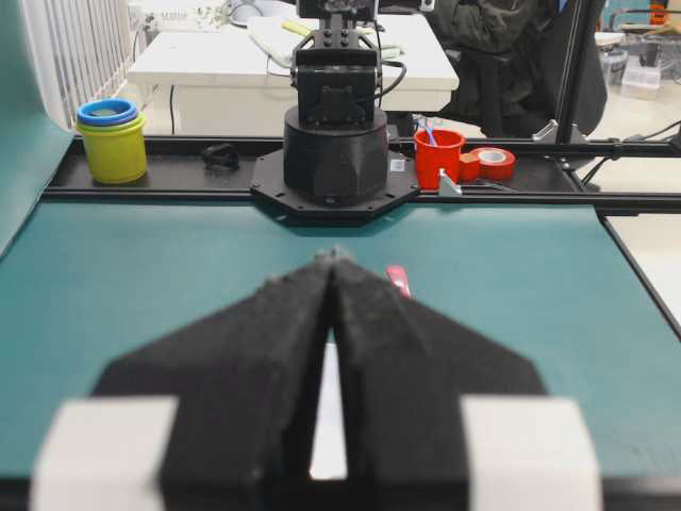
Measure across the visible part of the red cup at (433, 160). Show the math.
Real span ≈ 5.1 cm
Endpoints: (416, 160), (459, 160)
Span in pixels = 459 - 416 = 43 px
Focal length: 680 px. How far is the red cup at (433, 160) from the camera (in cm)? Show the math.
Depth = focal length · real span / span in pixels = 680 · 5.1 / 43 = 80.7 cm
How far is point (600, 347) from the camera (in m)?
0.566
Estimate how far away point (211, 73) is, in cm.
137.7
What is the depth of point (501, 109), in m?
1.887
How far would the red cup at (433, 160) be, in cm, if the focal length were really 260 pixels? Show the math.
Depth = focal length · real span / span in pixels = 260 · 5.1 / 43 = 30.8 cm
